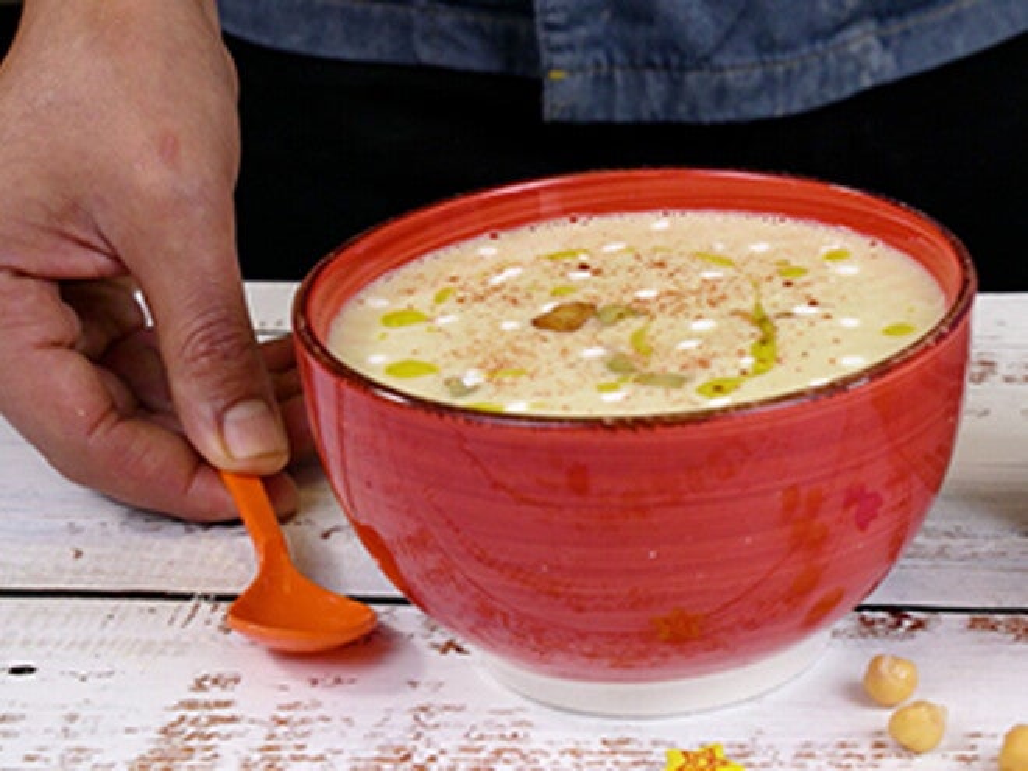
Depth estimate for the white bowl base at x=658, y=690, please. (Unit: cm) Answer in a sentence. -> Along the camera's viewing axis, the white bowl base at x=658, y=690 is 54.4 centimetres out.
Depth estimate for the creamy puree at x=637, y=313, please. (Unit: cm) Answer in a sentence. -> Along the camera's viewing axis, the creamy puree at x=637, y=313 is 57.0 centimetres out.
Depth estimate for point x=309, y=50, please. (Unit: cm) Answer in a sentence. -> Along the camera's viewing axis, point x=309, y=50 is 85.2 centimetres out.
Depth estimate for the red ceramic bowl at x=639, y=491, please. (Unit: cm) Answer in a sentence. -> Along the camera's viewing axis, the red ceramic bowl at x=639, y=491 is 49.9 centimetres out.
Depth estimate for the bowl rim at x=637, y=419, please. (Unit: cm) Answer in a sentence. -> Along the camera's viewing axis, the bowl rim at x=637, y=419 is 49.2 centimetres out.
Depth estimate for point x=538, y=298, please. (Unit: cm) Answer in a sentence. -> Along the camera's viewing axis, point x=538, y=298 is 58.5 centimetres out.
